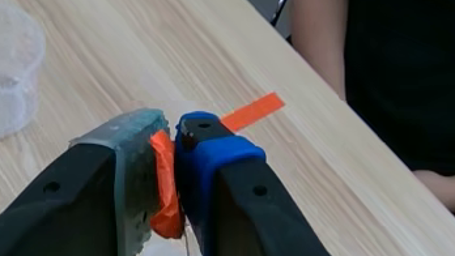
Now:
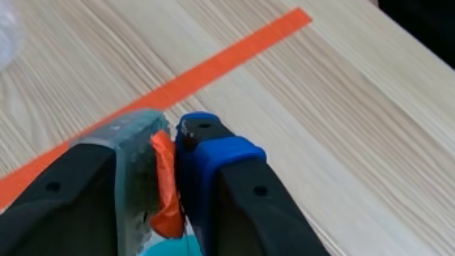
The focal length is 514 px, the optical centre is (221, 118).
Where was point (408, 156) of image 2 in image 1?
[353, 231]
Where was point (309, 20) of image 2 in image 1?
[282, 104]
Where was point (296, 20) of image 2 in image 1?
[270, 103]
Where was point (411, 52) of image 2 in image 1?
[364, 140]
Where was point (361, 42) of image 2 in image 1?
[323, 128]
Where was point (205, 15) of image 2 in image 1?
[194, 93]
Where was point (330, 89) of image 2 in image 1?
[293, 168]
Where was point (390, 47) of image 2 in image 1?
[347, 134]
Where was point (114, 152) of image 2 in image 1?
on the gripper
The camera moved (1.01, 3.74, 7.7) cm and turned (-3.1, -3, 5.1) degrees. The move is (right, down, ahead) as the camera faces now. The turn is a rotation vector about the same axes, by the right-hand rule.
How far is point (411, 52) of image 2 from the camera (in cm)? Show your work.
Same point in image 1: (364, 140)
Lens distortion: small
With the camera's turn undone = (364, 140) rotated by (3.1, 3, -5.1) degrees = (394, 98)
Shift in y = 98 − 52 = 46 px
Pixels from centre = 98 − 118 = -20 px
Depth = (focal length × move down − pixels from centre × move ahead) / shift = (514 × 3.74 − (-20) × 7.7) / 46 = (1922.36 − (-154)) / 46 = 2076.36 / 46 = 45.1 cm
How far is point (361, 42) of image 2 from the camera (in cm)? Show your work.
Same point in image 1: (323, 128)
Lens distortion: small
With the camera's turn undone = (323, 128) rotated by (3.1, 3, -5.1) degrees = (351, 90)
Shift in y = 90 − 42 = 48 px
Pixels from centre = 90 − 118 = -28 px
Depth = (focal length × move down − pixels from centre × move ahead) / shift = (514 × 3.74 − (-28) × 7.7) / 48 = (1922.36 − (-215.6)) / 48 = 2137.96 / 48 = 44.5 cm
